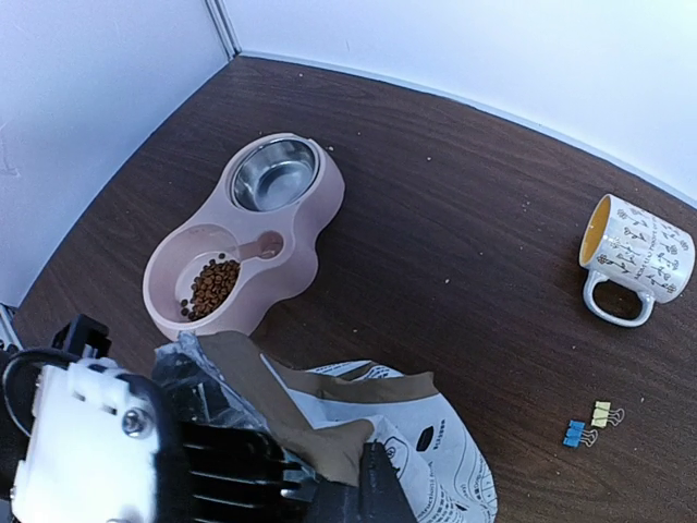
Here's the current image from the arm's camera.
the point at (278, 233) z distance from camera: 39.0 centimeters
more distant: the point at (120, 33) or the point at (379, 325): the point at (120, 33)
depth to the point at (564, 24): 35.1 centimeters
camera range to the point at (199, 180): 51.7 centimeters
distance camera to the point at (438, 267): 40.3 centimeters
